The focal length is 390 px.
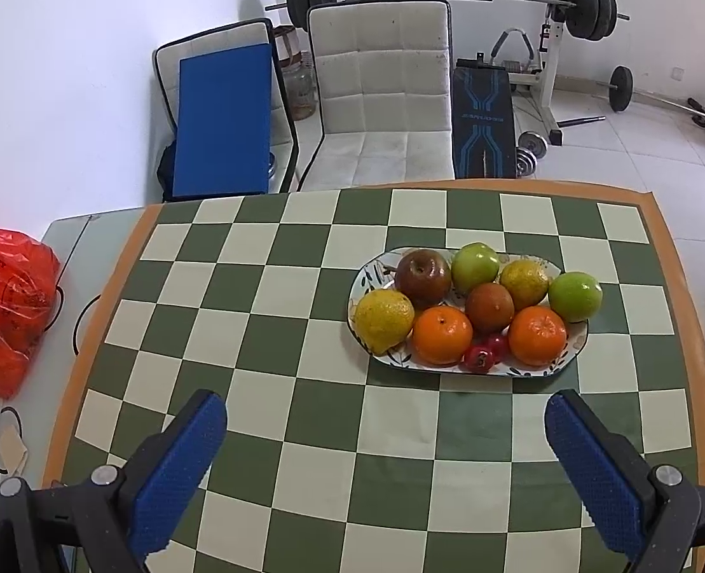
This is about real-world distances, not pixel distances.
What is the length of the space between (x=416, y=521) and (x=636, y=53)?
2574mm

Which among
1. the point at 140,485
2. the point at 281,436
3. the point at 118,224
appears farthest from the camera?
the point at 118,224

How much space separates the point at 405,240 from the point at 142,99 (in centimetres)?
98.7

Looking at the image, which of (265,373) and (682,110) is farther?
(682,110)

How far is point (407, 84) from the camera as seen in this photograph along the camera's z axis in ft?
3.261

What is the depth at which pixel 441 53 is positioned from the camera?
0.898 meters

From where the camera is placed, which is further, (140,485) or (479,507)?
(479,507)

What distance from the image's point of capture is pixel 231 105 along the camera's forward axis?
0.959 meters

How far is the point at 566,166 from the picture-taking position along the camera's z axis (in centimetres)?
152.7

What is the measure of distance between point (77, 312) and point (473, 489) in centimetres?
63.1

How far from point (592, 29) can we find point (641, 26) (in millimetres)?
709

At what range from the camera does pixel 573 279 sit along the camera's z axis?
1.185ft

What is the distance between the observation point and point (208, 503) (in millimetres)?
357

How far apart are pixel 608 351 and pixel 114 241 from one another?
0.777 meters

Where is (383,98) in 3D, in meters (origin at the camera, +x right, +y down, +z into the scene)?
(0.082, -0.551, 1.044)

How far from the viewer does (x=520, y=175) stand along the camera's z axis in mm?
1476

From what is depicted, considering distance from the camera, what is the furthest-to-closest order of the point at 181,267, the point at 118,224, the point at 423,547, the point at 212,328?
1. the point at 118,224
2. the point at 181,267
3. the point at 212,328
4. the point at 423,547

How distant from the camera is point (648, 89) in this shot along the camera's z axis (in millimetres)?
1700

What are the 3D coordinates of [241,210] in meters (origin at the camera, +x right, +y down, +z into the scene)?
(-0.175, -0.118, 0.585)

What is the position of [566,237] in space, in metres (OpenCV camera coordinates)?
(0.291, -0.066, 0.472)

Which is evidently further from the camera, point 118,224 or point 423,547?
point 118,224

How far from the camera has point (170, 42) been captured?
0.938 meters

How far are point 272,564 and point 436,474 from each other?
19.4 centimetres
